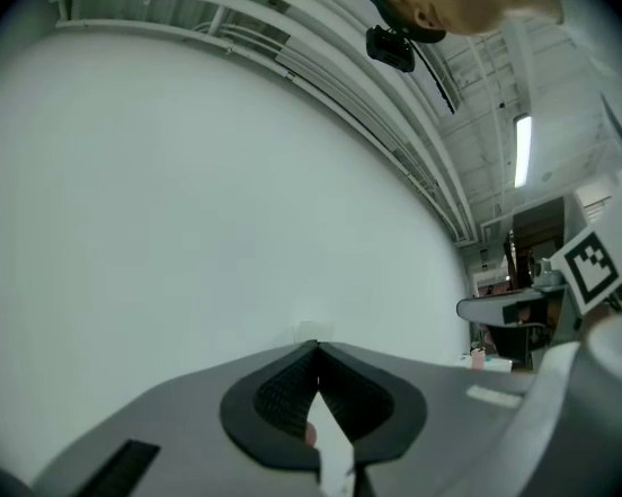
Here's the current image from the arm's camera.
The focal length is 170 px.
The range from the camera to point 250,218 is 500 millimeters.
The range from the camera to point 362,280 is 743 millimeters.
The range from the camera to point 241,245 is 458 millimeters.
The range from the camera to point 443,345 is 1298 millimeters.
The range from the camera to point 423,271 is 1289 millimeters.
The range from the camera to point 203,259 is 383 millimeters.
